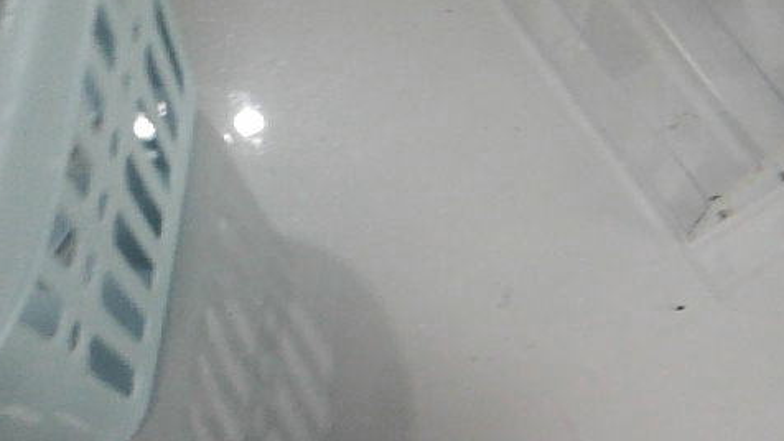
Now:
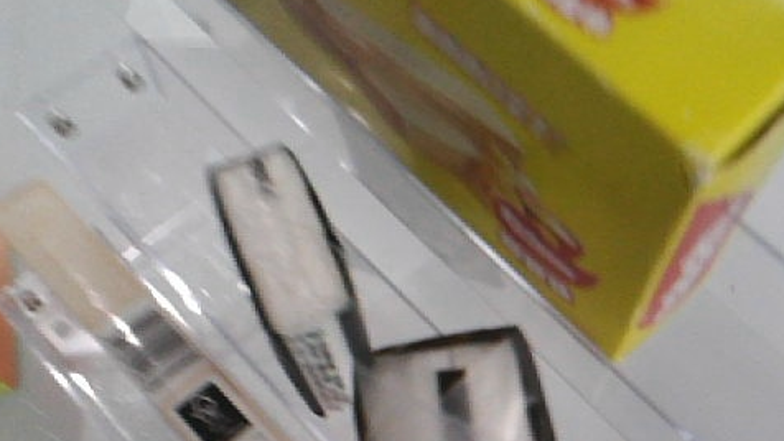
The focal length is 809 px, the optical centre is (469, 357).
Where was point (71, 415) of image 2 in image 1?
out of view
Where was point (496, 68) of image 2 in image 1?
out of view
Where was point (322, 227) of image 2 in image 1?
out of view
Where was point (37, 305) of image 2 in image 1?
out of view
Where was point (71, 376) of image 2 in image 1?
out of view
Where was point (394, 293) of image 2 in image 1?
out of view
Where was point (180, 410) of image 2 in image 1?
out of view
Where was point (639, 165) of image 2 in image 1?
out of view
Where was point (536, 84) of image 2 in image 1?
out of view
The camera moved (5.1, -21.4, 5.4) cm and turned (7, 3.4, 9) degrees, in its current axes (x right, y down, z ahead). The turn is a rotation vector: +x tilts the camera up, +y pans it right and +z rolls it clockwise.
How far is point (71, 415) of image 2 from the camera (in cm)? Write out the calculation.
In image 1: out of view, so can't triangulate
Depth ≈ 35.2 cm
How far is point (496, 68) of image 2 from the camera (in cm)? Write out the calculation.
In image 1: out of view, so can't triangulate
Depth ≈ 15.4 cm
